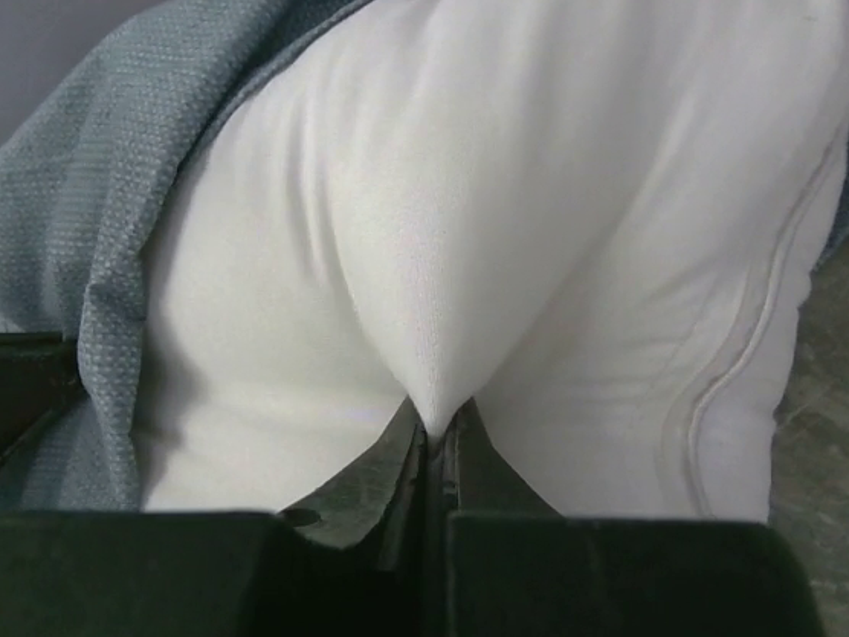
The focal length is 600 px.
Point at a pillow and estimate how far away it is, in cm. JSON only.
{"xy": [538, 191], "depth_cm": 14.1}
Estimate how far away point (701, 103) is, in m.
0.149
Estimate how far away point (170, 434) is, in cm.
19.9
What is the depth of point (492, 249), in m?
0.137
